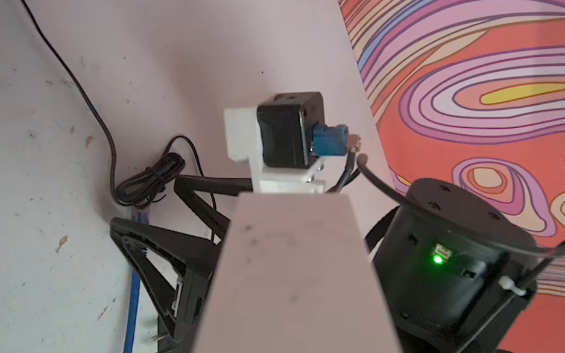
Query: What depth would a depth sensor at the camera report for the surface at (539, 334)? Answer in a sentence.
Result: The depth is 33.1 in.
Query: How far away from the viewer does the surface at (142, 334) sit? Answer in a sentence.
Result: It's 12.1 in away.
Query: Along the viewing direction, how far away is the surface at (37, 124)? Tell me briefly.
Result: Roughly 9.7 in from the viewpoint.
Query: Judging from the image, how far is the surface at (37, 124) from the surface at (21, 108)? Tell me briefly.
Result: Approximately 0.5 in.
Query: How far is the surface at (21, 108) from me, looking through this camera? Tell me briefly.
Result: 9.4 in.
